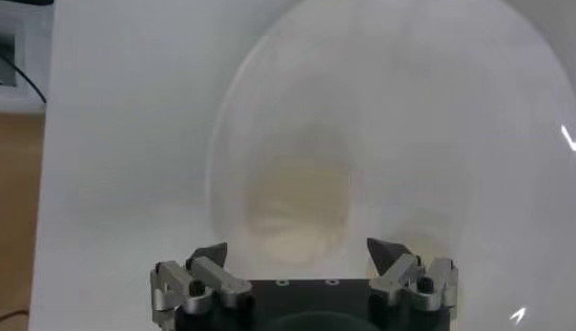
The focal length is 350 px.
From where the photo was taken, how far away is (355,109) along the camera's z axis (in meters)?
0.275

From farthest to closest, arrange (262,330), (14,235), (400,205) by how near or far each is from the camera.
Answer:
(14,235) → (400,205) → (262,330)

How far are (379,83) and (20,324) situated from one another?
1084 millimetres

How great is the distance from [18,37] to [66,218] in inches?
25.50

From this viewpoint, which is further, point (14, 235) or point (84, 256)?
point (14, 235)

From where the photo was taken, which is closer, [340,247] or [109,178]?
[109,178]

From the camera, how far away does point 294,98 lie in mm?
265

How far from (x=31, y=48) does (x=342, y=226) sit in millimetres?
745

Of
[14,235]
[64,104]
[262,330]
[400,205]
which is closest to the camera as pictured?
[262,330]

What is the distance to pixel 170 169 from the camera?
26.0 cm

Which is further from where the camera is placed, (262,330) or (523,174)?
(523,174)

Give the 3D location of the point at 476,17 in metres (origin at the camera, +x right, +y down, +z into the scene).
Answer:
(0.145, -0.114, 0.267)

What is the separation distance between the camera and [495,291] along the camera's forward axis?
0.307 metres

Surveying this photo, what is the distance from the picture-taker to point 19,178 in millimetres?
852

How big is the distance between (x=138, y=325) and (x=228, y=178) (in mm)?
134

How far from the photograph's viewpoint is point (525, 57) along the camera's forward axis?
10.85 inches

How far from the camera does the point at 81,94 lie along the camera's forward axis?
24.8 cm

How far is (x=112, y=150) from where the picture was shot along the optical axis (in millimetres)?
253

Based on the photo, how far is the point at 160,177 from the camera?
25.9cm

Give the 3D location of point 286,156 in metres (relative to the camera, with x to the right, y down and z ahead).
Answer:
(-0.001, -0.007, 0.269)

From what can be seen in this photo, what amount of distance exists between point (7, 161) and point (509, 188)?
3.426 feet

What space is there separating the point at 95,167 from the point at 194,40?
120 millimetres

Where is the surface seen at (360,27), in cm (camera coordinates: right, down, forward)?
(5.4, -10.4, 26.2)
